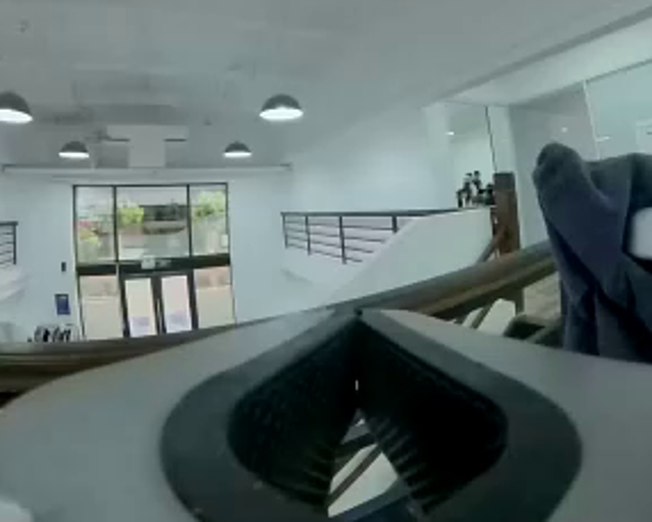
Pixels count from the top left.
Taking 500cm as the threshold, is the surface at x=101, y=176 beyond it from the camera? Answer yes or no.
Yes.
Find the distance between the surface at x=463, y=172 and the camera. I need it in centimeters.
I'd estimate 446.9cm.
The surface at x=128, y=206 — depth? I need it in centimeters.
Looks like 712.1cm.
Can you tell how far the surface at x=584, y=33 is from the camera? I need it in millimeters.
It's roughly 1578mm from the lens.
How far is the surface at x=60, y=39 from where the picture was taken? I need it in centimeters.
Around 319.6cm.
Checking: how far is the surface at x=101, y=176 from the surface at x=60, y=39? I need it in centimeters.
Around 359.0cm, point to point.
